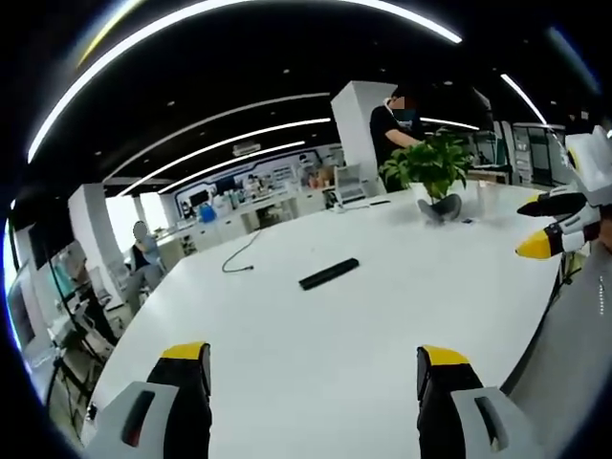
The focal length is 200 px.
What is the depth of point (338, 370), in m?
0.230
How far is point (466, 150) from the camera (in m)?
0.533
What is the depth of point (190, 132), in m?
2.974
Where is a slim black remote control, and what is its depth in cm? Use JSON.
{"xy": [329, 273], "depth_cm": 46.6}
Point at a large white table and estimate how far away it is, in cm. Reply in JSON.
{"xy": [363, 325], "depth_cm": 29.9}
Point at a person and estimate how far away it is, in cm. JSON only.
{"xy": [390, 119], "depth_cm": 123.7}
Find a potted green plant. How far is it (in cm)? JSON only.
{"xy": [427, 172], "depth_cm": 61.4}
